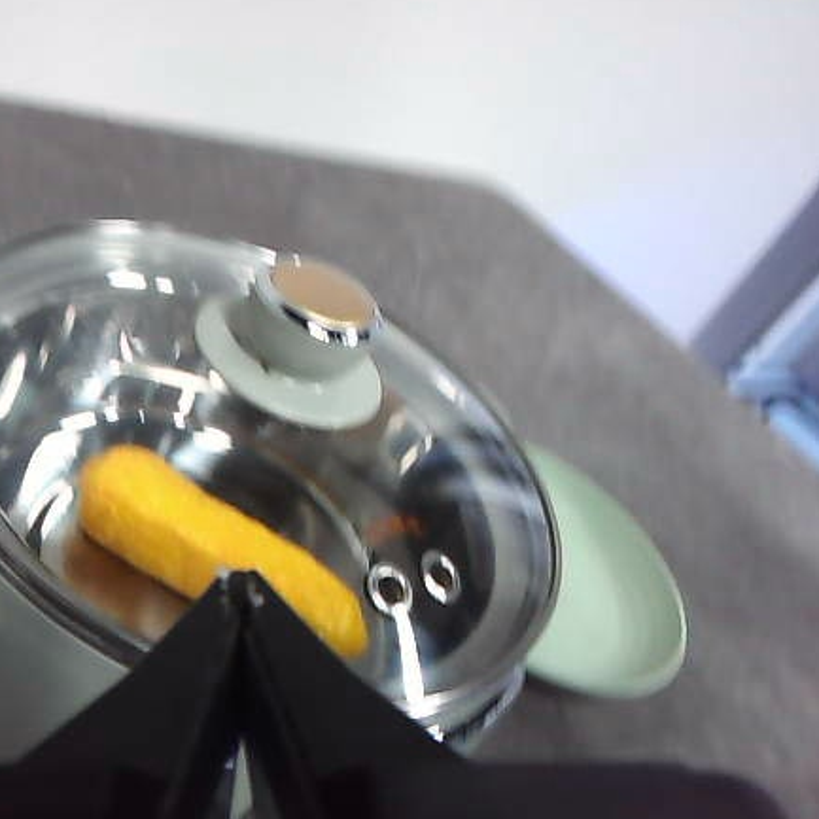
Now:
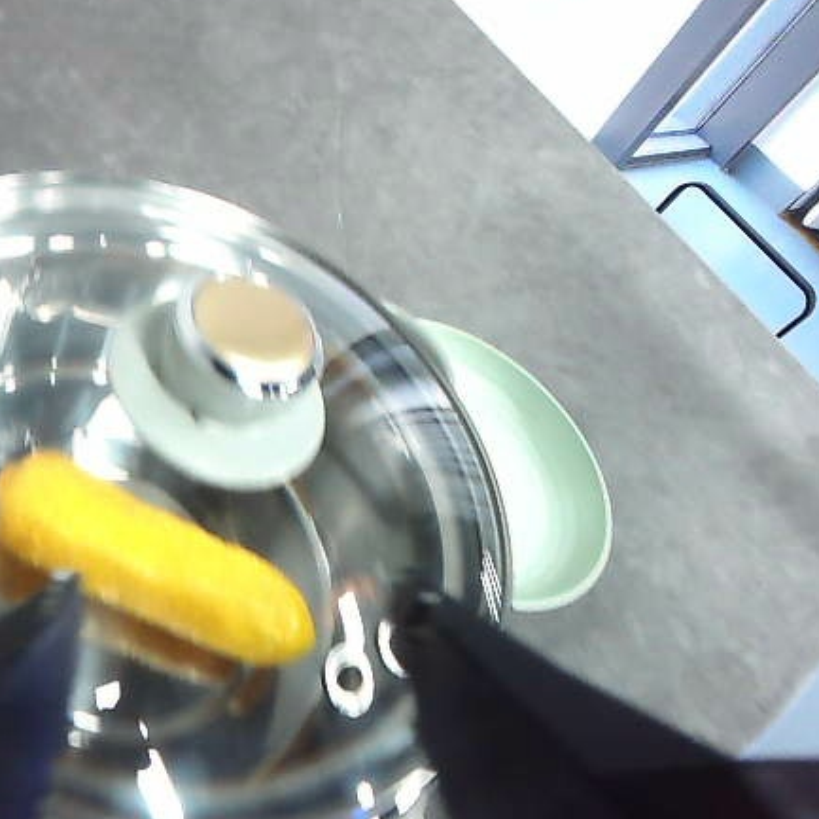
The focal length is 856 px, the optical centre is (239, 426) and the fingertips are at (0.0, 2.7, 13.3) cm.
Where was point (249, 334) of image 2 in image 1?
[318, 300]
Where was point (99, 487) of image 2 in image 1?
[174, 476]
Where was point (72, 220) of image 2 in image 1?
[175, 265]
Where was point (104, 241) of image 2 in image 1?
[198, 291]
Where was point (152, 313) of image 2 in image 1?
[236, 302]
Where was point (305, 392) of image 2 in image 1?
[366, 357]
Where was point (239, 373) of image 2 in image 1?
[309, 320]
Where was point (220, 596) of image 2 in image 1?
[277, 580]
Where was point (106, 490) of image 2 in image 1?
[181, 481]
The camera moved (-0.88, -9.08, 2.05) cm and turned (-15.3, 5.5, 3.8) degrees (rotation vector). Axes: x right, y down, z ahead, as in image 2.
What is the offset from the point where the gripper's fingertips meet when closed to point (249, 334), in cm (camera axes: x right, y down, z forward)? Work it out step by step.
Match in image 1: (318, 300)
Lens distortion: small
Corrected for the turn = (318, 300) rotated by (15.3, -5.5, -3.8) degrees = (221, 49)
Parallax in y = 49 − 334 = -285 px
Pixels from centre = 49 − 426 = -377 px
Depth = (focal length × move down − pixels from centre × move ahead) ÷ parallax = (856 × (-9.08) − (-377) × 2.05) ÷ (-285) = (-7772.48 − (-772.85)) ÷ (-285) = -6999.63 ÷ (-285) = 24.6 cm
Right of the camera = (x − centre x) × depth ÷ focal length = (249 − 239) × 24.6 ÷ 856 = 0.3 cm
Down from the camera = (y − centre y) × depth ÷ focal length = (334 − 426) × 24.6 ÷ 856 = -2.6 cm
From the fingertips = (right, down, depth) − fingertips = (0.3, -2.6, 24.6) − (0.0, 2.7, 13.3) = (0.3, -5.3, 11.3) cm
Between the fingers? no
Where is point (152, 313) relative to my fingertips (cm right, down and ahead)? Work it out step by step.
Match in image 1: (236, 302)
Lens distortion: small
Corrected for the turn = (236, 302) rotated by (15.3, -5.5, -3.8) degrees = (133, 55)
Parallax in y = 55 − 313 = -258 px
Pixels from centre = 55 − 426 = -371 px
Depth = (focal length × move down − pixels from centre × move ahead) ÷ parallax = (856 × (-9.08) − (-371) × 2.05) ÷ (-258) = (-7772.48 − (-760.55)) ÷ (-258) = -7011.93 ÷ (-258) = 27.2 cm
Right of the camera = (x − centre x) × depth ÷ focal length = (152 − 239) × 27.2 ÷ 856 = -2.8 cm
Down from the camera = (y − centre y) × depth ÷ focal length = (313 − 426) × 27.2 ÷ 856 = -3.6 cm
From the fingertips = (right, down, depth) − fingertips = (-2.8, -3.6, 27.2) − (0.0, 2.7, 13.3) = (-2.8, -6.3, 13.9) cm
Between the fingers? no
